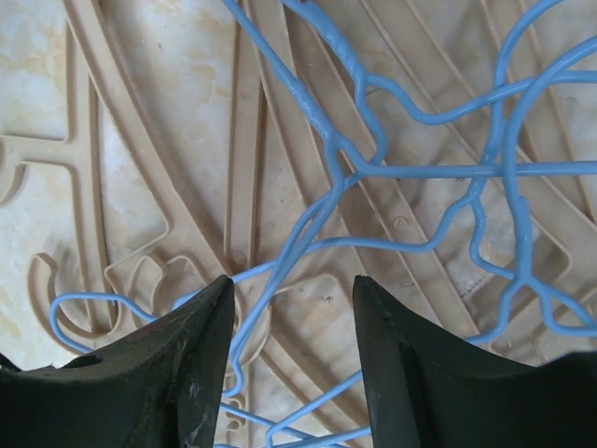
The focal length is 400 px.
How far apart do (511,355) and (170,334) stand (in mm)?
179

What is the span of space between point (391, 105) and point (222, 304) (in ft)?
0.391

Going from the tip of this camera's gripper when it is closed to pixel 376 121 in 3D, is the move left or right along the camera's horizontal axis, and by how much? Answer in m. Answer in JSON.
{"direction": "right", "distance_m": 0.037}

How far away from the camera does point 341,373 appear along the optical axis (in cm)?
22.5

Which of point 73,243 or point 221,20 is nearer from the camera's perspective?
point 221,20

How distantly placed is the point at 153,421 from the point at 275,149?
15.4 cm

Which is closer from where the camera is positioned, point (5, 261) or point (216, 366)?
point (216, 366)

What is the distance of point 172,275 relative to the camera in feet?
0.728

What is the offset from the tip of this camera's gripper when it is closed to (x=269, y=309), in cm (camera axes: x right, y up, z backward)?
(-1.4, -2.2, -5.9)

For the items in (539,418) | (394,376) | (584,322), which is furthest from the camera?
(584,322)

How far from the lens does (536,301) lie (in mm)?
189

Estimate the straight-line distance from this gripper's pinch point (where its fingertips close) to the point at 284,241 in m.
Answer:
0.062

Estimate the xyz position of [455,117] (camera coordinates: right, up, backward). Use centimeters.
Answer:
(6.7, 4.6, -17.1)

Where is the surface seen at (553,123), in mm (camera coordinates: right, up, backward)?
(110, 43, -170)

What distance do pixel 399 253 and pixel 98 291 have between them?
0.591 ft

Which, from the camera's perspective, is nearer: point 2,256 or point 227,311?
point 227,311

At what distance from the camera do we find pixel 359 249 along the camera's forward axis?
0.670ft

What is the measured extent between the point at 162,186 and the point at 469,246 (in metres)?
0.157

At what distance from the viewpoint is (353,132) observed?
191 mm

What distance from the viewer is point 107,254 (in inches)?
9.62

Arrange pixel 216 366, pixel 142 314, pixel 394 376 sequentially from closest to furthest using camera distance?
1. pixel 394 376
2. pixel 216 366
3. pixel 142 314

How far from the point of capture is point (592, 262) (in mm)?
179

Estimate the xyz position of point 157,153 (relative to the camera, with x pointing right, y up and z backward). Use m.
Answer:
(-0.072, 0.036, -0.206)

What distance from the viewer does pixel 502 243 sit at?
187mm

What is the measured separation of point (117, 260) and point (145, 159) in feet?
0.232

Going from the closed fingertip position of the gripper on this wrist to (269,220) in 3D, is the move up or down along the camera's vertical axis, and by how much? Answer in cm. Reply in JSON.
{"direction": "up", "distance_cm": 2.3}

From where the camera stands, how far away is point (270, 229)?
0.214 m
